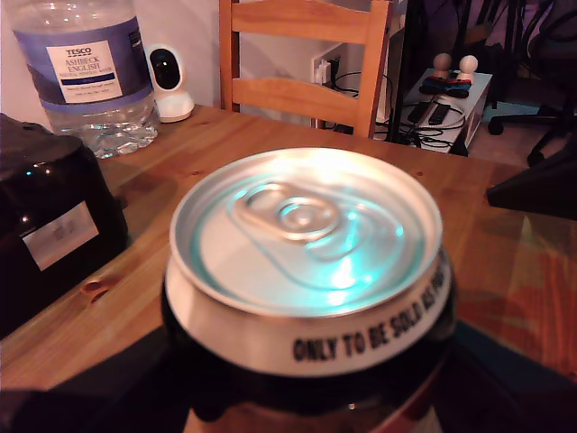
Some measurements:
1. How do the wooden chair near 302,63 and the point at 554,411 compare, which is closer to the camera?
The point at 554,411
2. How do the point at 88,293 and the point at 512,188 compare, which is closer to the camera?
The point at 512,188
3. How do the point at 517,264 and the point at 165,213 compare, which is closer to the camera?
The point at 517,264
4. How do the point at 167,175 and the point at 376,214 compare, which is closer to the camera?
The point at 376,214
